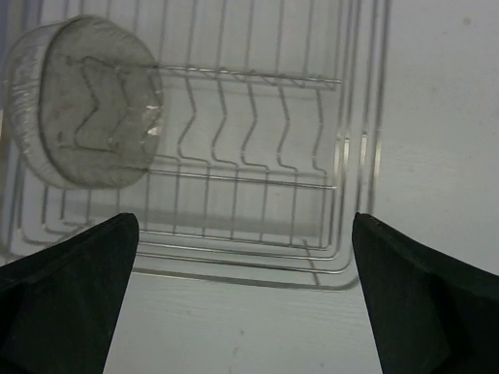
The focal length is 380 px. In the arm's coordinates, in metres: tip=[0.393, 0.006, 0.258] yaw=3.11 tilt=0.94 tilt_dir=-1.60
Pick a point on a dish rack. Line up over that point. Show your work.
Dish rack: pixel (248, 24)
Spot straight below the gripper: (256, 208)
Error right in the image: about -0.006 m
Error up in the image: about 0.197 m
Image right, in the arm's axes = (cos(yaw), sin(yaw)) = (cos(3.11), sin(3.11)) = (-1.000, 0.032)
Image up, in the arm's axes = (-sin(yaw), cos(yaw)) = (-0.032, -1.000)
Move = error right * image right + error up * image up = -0.006 * (-1.000, 0.032) + 0.197 * (-0.032, -1.000) = (0.000, -0.197) m
New position = tip + move = (0.393, 0.006) + (0.000, -0.197) = (0.393, -0.191) m
Distance to move = sqrt(0.000^2 + (-0.197)^2) = 0.197 m
Lined up before moving (within 0.02 m)? 0.197 >= 0.02, so no
